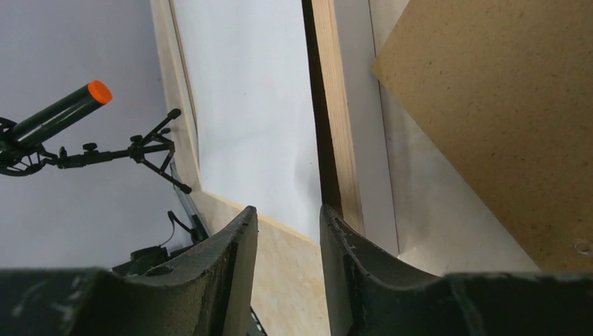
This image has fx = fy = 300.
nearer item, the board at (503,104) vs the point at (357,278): point at (357,278)
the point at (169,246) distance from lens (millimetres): 863
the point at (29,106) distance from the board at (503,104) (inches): 29.3
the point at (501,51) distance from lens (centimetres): 9.3
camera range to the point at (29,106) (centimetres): 56.2
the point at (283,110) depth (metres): 0.195
